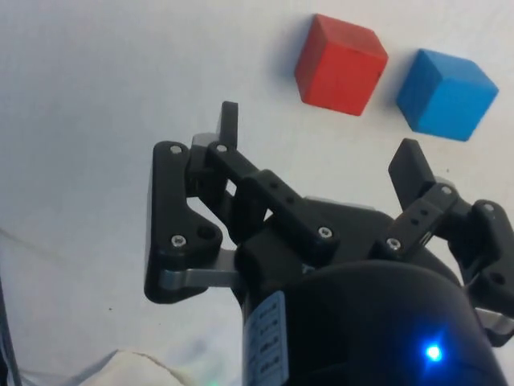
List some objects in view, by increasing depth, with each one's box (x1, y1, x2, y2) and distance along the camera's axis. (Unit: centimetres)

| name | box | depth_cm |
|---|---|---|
| red cube | [295, 14, 388, 116] | 34.5 |
| blue cube | [397, 49, 499, 141] | 36.8 |

